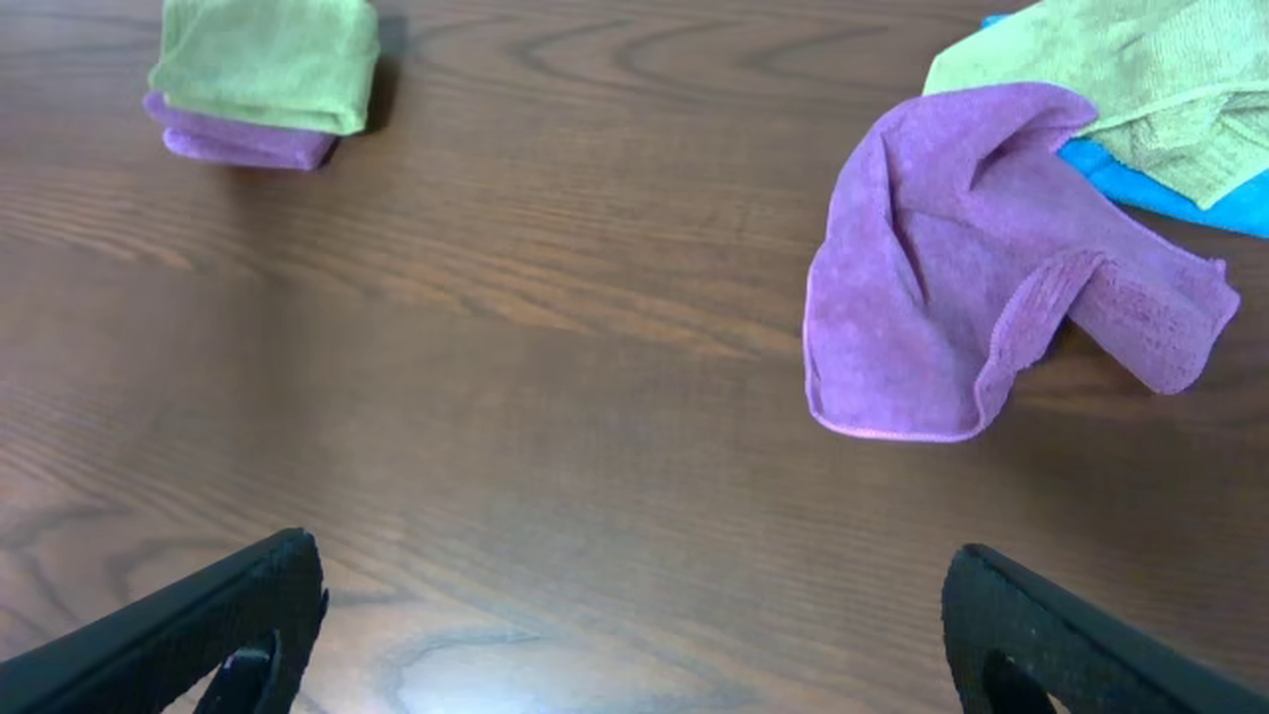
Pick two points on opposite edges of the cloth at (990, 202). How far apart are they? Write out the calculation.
Real span ≈ 15.5 cm
Endpoints: (966, 92), (1027, 365)
Apparent span = sqrt((1027 - 966)^2 + (365 - 92)^2) = 280 px
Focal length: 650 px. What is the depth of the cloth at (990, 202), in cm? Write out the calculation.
Depth = focal length * real span / apparent span = 650 * 15.5 / 280 = 36.0 cm
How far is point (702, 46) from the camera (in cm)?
50.3
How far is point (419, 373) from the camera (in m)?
0.430
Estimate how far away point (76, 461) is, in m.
0.453
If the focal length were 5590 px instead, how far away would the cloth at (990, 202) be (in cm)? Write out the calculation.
Depth = focal length * real span / apparent span = 5590 * 15.5 / 280 = 309.4 cm
